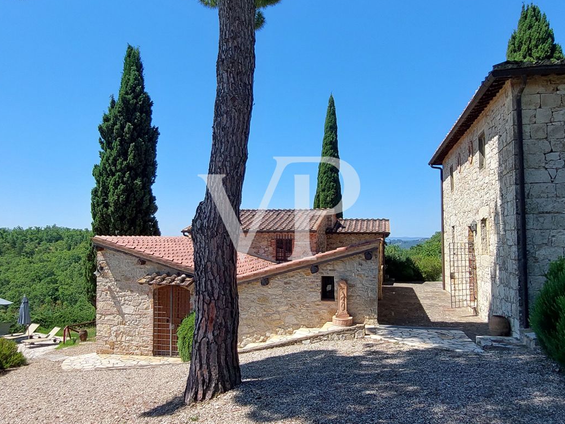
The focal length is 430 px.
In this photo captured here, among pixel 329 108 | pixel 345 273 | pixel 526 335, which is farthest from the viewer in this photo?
pixel 329 108

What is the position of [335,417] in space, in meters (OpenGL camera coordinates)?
(0.49, -1.92, -4.03)

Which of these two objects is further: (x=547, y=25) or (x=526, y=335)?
(x=547, y=25)

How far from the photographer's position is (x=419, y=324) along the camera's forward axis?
32.1ft

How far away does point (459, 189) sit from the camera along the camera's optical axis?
490 inches

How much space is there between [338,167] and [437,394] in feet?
67.2

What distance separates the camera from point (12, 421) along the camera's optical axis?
4.72 metres

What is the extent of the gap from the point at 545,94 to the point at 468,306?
658 cm

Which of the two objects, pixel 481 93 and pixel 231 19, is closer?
pixel 231 19

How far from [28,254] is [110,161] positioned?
26012 millimetres

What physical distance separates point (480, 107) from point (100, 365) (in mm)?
11119

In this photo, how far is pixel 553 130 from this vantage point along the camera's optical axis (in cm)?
736

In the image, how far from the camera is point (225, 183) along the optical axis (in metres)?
4.95

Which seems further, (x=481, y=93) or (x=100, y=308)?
(x=100, y=308)

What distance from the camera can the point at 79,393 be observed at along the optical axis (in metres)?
5.78

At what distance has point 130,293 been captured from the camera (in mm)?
12880

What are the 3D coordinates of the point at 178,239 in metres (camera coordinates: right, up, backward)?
(-3.71, -0.99, -15.29)

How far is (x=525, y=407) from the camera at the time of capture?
409 centimetres

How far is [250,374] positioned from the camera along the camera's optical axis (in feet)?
19.3

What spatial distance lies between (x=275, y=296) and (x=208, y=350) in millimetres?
5420

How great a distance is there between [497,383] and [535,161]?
166 inches

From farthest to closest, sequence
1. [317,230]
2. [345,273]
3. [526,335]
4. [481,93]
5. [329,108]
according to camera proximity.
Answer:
[329,108]
[317,230]
[345,273]
[481,93]
[526,335]

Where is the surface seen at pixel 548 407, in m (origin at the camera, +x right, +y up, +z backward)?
(2.47, -1.82, -4.04)
